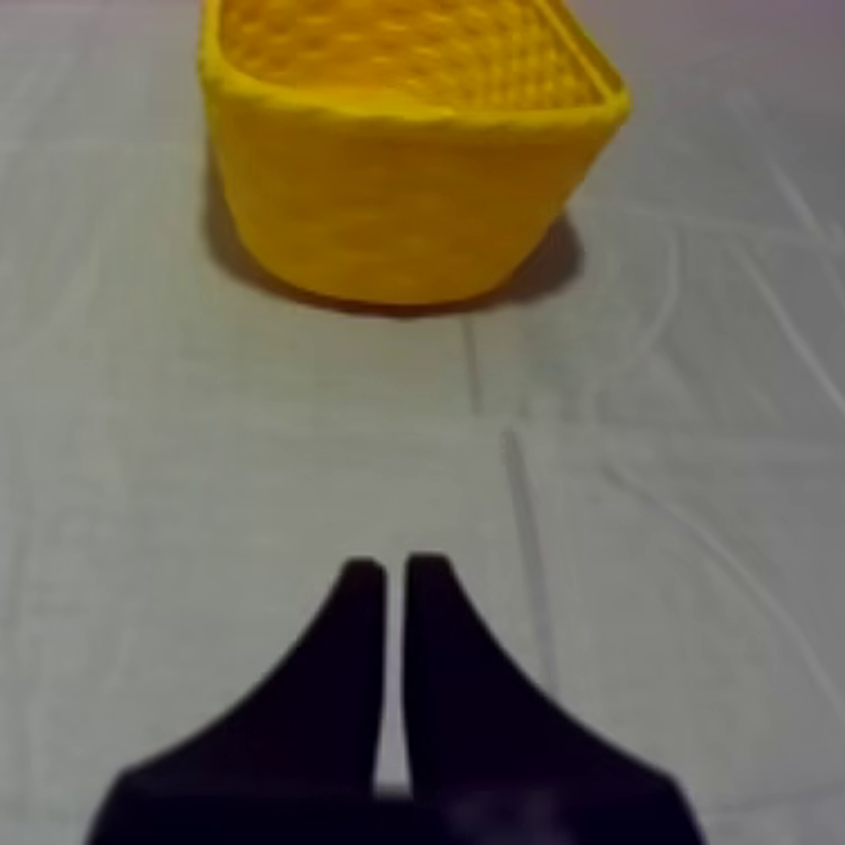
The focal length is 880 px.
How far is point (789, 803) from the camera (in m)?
0.260
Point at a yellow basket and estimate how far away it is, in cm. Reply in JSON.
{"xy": [416, 115], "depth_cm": 28.7}
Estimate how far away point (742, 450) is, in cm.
36.1
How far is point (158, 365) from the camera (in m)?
0.329
